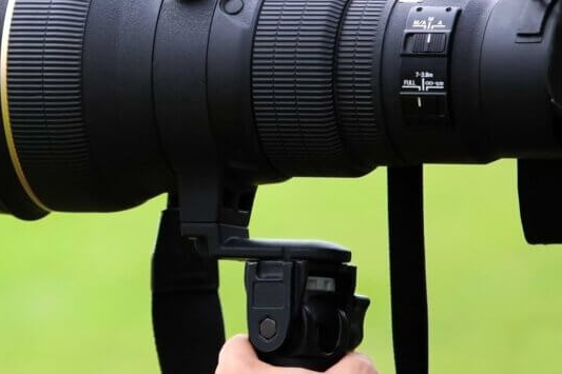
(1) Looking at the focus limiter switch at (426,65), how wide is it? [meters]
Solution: I'd put it at 0.025 m.
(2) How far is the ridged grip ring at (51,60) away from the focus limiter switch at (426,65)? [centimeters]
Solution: My estimate is 21.2 cm.
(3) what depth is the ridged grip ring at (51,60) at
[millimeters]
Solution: Somewhere near 1371 mm.
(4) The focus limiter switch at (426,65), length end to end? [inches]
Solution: It measures roughly 2.5 in.
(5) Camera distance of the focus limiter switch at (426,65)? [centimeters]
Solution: It's roughly 131.2 cm from the lens.
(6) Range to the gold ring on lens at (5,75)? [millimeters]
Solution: I'd say 1373 mm.
